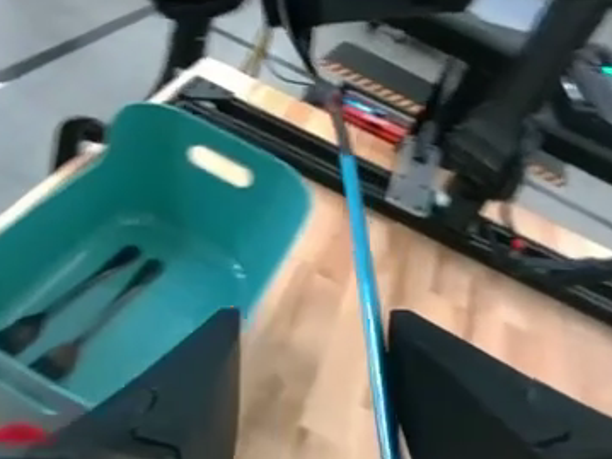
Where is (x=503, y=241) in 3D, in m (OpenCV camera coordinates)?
(0.245, 0.015, 0.708)

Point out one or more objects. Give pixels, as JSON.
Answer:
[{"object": "blue fork", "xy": [362, 265]}]

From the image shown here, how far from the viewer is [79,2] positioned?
104.53 inches

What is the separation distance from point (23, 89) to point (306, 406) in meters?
2.001

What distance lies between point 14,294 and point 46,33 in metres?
2.329

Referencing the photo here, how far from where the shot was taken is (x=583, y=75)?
1102 mm

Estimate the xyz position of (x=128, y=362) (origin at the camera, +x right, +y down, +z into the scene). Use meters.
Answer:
(-0.137, 0.102, 0.415)

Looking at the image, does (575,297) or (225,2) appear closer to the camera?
(225,2)

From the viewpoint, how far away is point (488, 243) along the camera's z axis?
0.693m

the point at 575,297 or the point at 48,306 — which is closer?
the point at 48,306

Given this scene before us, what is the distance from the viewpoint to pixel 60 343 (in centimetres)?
40.3

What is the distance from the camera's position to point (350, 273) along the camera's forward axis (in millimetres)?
589

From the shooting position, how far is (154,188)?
509mm

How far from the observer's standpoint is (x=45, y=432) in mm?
297

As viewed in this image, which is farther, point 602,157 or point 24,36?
point 24,36

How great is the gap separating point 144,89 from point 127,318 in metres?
2.037

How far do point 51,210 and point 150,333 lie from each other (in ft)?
0.410

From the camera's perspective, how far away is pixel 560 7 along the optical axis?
533 mm
